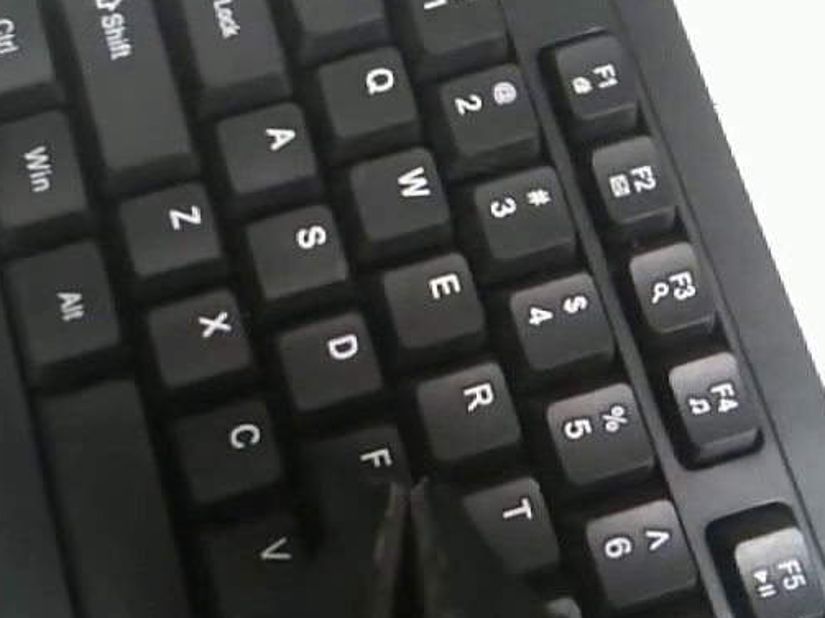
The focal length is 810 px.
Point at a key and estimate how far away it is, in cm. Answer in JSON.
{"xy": [110, 508], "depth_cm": 12.7}
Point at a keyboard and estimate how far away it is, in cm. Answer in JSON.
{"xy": [235, 242], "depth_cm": 13.5}
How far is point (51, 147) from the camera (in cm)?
13.7
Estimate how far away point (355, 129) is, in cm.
13.7
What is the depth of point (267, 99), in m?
0.139
